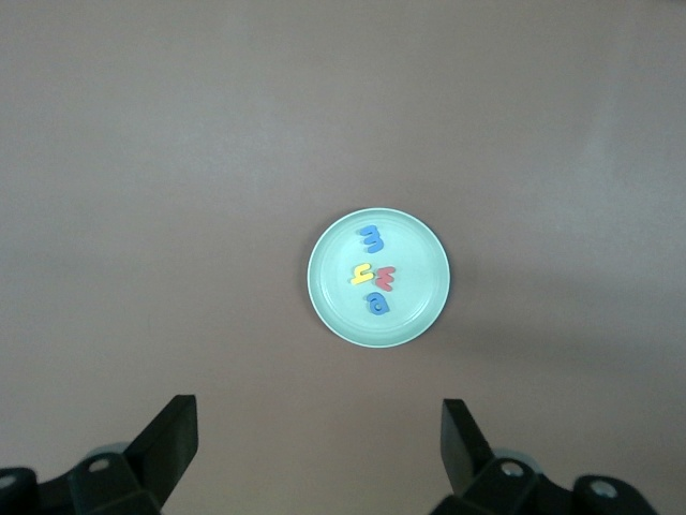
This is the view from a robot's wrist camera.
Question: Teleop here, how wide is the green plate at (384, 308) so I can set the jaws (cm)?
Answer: 20.0 cm.

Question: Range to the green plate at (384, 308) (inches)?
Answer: 24.0 in.

